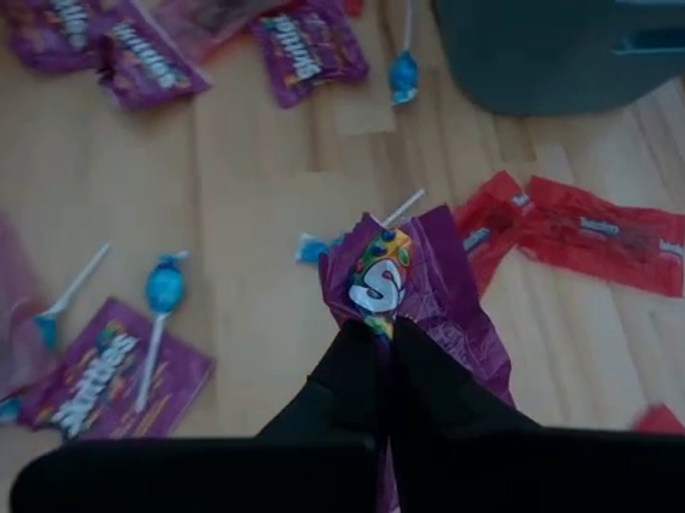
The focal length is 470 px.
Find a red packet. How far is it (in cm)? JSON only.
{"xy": [601, 240], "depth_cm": 30.1}
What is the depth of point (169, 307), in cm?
25.8
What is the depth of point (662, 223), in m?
0.311
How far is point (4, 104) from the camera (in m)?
0.293
